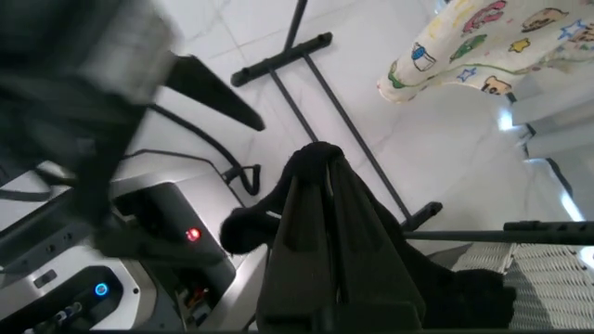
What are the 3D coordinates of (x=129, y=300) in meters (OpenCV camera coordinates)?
(-0.226, 0.182, 0.409)

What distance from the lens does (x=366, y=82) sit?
111.1cm

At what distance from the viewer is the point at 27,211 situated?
399 millimetres

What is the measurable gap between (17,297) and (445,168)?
3.886 feet

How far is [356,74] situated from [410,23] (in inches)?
13.72

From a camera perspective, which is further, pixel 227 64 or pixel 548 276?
pixel 227 64

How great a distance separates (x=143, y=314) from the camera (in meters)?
0.41

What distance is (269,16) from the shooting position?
42.36 inches

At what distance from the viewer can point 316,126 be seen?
1.04 metres

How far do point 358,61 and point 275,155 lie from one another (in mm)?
485

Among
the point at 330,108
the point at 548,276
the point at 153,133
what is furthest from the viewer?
the point at 330,108

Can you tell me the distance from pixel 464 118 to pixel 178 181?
1.08 metres

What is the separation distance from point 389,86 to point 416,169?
762 millimetres

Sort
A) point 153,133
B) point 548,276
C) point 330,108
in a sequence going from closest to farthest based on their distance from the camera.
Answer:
point 548,276 < point 153,133 < point 330,108

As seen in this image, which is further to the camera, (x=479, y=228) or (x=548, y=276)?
(x=479, y=228)

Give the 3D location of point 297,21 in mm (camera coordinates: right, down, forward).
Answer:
(8, -412, 851)

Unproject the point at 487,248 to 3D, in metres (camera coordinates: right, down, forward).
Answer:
(0.435, 0.183, 0.673)

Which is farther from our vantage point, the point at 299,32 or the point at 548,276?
the point at 299,32

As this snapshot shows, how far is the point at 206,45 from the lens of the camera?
1.01 metres

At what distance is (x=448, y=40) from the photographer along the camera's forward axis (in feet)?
1.09

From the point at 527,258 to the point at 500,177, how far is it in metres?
0.52

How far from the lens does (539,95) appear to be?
1.12 metres

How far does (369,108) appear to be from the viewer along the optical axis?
1.09 metres
